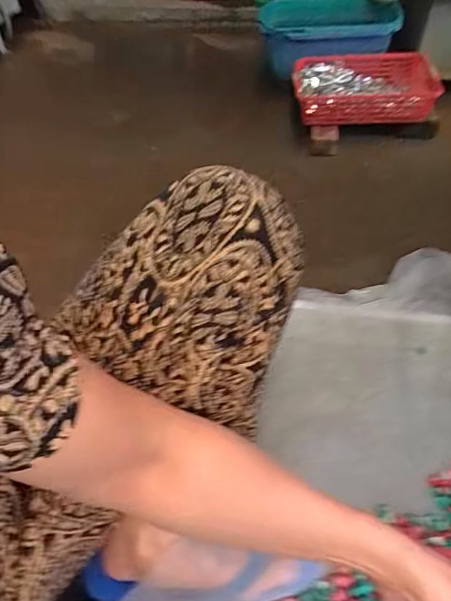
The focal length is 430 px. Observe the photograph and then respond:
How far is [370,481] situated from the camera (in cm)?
54.8

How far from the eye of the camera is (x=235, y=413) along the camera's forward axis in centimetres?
33.0

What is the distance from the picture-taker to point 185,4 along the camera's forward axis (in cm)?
233.5

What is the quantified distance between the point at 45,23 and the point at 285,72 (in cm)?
144.8

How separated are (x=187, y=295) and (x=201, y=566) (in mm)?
340

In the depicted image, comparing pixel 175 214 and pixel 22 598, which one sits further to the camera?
pixel 22 598

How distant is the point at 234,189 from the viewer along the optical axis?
272mm

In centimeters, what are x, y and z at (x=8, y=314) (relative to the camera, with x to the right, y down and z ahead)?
(-7.3, 0.5, 14.5)

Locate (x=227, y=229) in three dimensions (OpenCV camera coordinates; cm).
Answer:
(0.1, -4.4, 26.7)

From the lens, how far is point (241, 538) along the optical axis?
30.3cm

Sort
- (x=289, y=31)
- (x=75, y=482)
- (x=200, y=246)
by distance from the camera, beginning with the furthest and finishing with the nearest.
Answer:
(x=289, y=31)
(x=200, y=246)
(x=75, y=482)

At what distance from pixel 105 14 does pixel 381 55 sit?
169.2 cm

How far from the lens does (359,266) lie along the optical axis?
1015 mm

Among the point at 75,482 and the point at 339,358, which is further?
the point at 339,358

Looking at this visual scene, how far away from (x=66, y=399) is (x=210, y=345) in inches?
4.16

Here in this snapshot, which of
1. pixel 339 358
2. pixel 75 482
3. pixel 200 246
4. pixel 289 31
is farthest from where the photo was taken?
pixel 289 31

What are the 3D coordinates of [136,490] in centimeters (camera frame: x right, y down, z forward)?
(-5.5, 11.8, 26.8)

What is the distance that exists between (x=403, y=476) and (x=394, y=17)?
1.471 metres

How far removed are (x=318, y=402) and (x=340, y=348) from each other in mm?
106

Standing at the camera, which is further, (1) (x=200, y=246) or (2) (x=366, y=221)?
(2) (x=366, y=221)

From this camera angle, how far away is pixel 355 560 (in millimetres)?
312

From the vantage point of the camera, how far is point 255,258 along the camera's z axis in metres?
0.272

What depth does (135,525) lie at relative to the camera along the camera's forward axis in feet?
1.393
